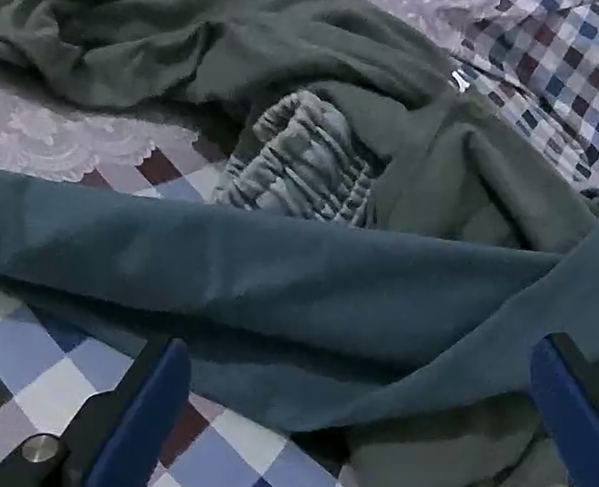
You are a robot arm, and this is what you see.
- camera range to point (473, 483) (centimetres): 19.8
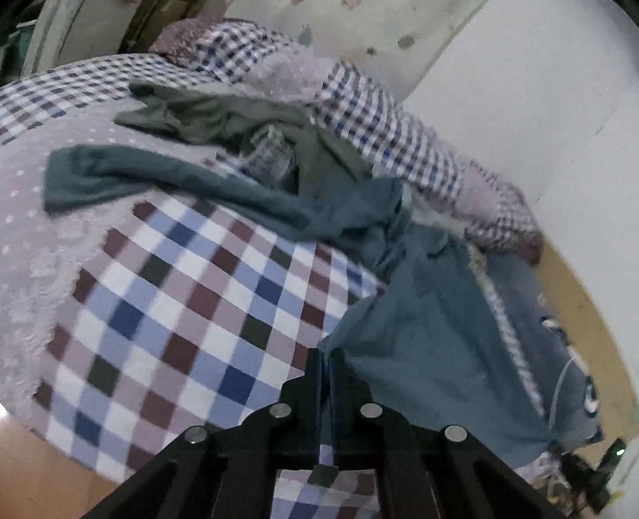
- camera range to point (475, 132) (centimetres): 117.9
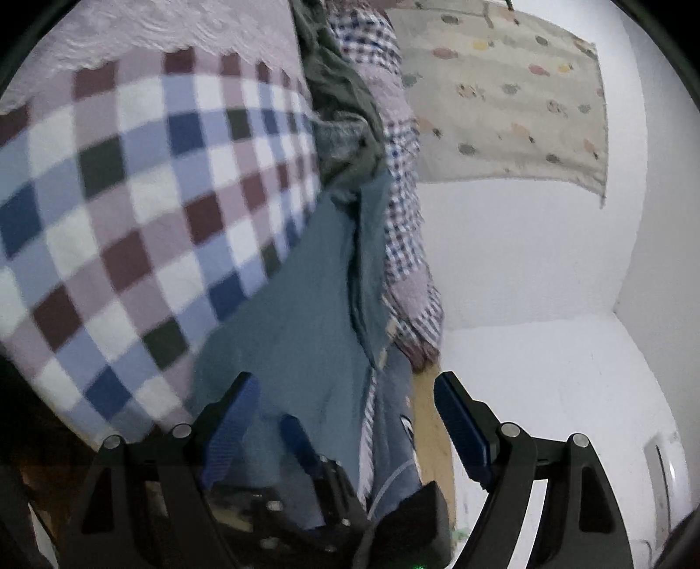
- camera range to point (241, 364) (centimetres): 16.8
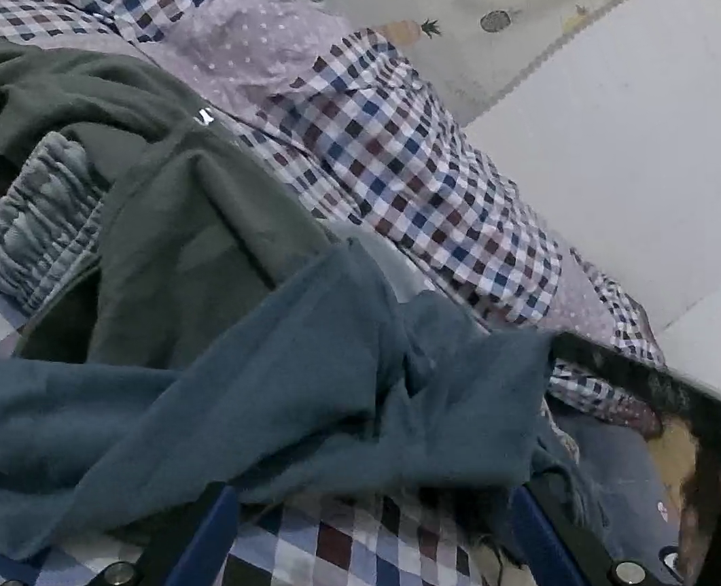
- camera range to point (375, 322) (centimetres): 23.2
